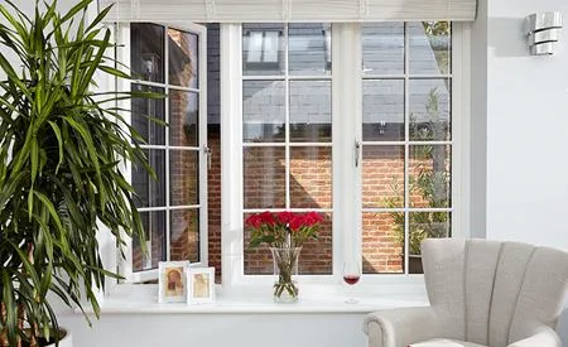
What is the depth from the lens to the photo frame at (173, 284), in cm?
365.4
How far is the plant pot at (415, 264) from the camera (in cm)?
390.0
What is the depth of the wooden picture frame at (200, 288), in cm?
361.9
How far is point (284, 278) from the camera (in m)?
3.619
